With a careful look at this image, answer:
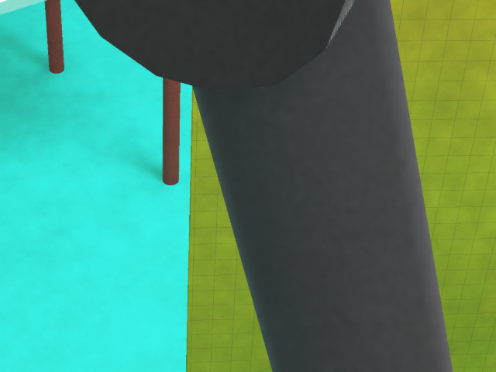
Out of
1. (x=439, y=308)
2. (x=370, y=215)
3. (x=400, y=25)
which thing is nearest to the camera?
(x=370, y=215)

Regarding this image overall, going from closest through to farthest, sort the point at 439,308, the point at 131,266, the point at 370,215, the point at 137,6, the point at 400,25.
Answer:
the point at 137,6 → the point at 370,215 → the point at 439,308 → the point at 400,25 → the point at 131,266

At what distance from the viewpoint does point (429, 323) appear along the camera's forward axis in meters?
0.519

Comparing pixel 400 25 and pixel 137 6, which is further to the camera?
pixel 400 25

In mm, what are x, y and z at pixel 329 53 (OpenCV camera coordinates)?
(28, -46, 430)

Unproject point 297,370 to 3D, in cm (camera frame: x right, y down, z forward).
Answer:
(2.1, 7.7, 52.3)

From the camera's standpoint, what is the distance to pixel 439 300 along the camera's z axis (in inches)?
20.75

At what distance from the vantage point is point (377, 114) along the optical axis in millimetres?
454

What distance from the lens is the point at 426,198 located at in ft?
3.756

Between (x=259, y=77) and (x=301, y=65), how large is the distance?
17 millimetres

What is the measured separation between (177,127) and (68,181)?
0.706ft

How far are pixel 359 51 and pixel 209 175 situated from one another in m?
0.674

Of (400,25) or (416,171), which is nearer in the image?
(416,171)

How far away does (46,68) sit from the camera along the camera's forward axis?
7.594ft

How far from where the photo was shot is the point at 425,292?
1.675 ft

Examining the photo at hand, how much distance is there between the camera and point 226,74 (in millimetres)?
416

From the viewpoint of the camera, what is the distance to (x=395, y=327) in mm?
503

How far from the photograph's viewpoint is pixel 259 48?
15.95 inches

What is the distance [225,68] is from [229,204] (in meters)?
0.091

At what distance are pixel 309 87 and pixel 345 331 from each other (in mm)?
113

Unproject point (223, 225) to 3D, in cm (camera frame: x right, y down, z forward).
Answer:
(-2.2, 3.7, 114.7)

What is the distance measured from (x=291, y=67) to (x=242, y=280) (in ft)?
2.629

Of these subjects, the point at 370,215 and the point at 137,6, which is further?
the point at 370,215
